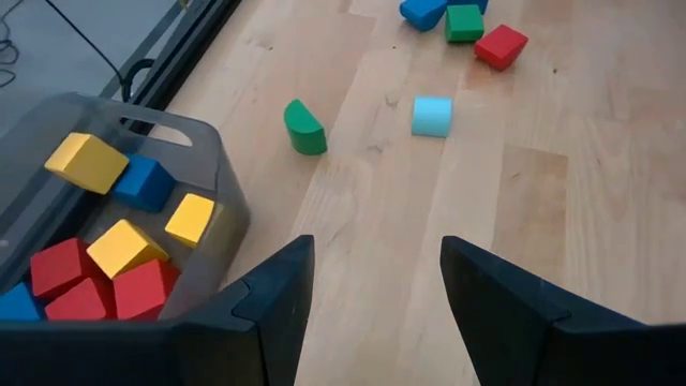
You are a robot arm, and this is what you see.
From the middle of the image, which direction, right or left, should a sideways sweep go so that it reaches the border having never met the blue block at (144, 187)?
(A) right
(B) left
A
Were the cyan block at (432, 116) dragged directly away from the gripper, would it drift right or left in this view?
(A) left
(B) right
B
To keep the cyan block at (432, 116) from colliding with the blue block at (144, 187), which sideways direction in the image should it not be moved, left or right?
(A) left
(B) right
A
